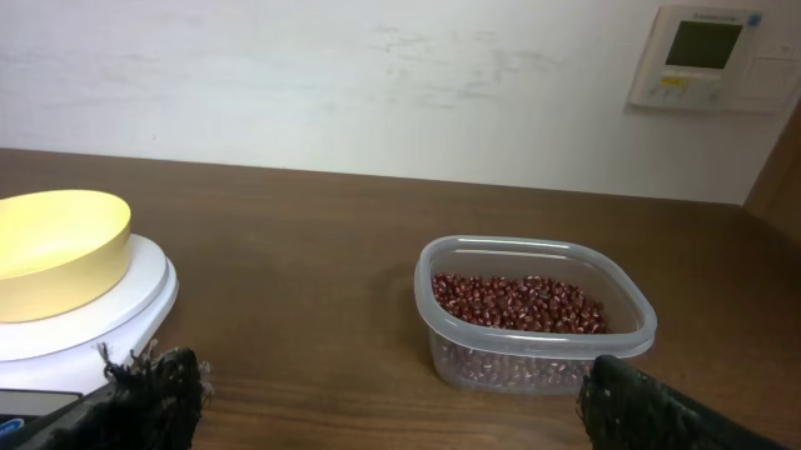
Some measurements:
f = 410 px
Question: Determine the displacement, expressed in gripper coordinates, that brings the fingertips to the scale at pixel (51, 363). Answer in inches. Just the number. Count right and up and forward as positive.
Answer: -8.9, -4.7, 5.0

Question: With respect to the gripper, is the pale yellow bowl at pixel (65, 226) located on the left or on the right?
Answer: left

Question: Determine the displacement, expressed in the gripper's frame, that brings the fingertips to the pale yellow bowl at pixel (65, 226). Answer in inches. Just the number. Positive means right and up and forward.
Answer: -10.8, -2.7, 9.0

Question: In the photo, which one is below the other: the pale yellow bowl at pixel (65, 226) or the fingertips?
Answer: the fingertips

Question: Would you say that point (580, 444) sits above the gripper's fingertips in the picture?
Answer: no

